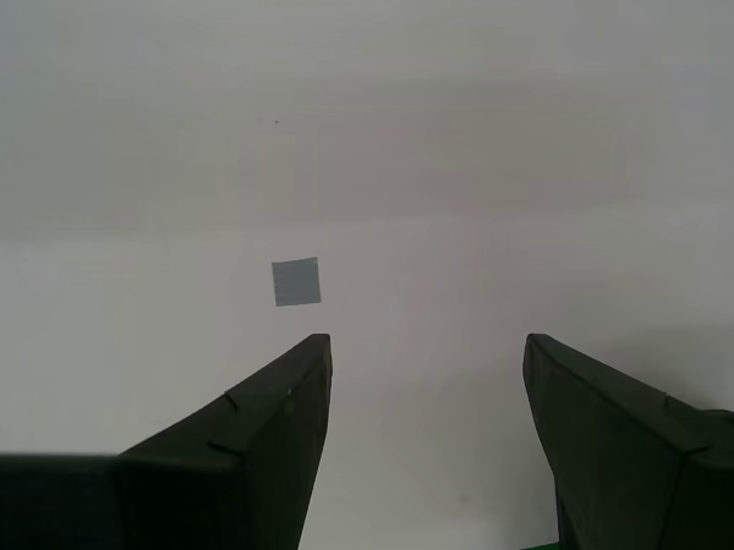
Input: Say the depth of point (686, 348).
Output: Roughly 26.9 centimeters from the viewpoint.
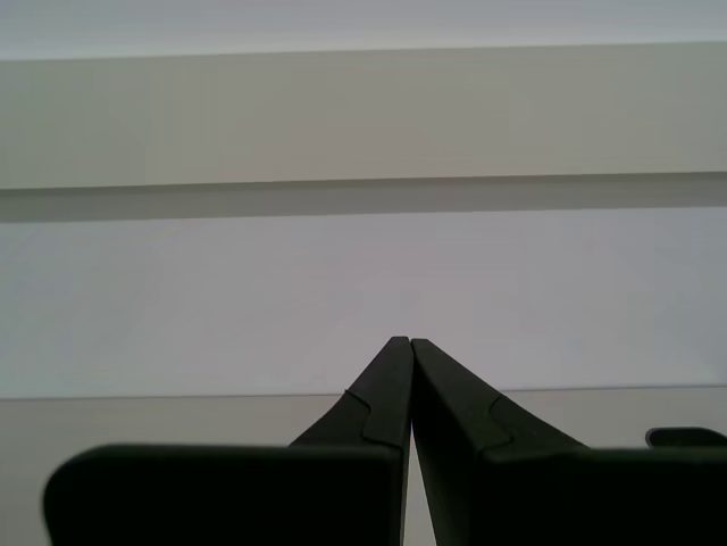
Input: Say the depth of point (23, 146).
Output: Roughly 41.8 centimeters from the viewpoint.
